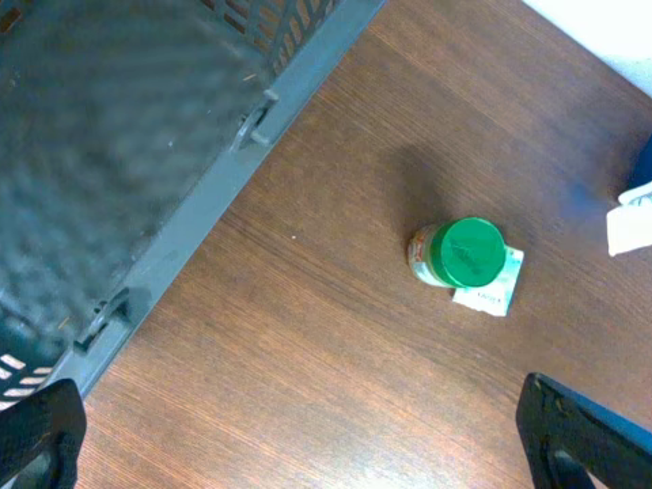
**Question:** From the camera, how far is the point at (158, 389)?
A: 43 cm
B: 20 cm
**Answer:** A

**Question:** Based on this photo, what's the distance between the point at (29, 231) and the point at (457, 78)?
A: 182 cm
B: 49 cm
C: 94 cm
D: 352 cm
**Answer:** B

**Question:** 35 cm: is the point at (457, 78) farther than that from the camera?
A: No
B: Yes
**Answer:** B

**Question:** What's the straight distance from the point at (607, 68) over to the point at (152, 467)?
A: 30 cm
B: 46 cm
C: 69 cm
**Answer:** C

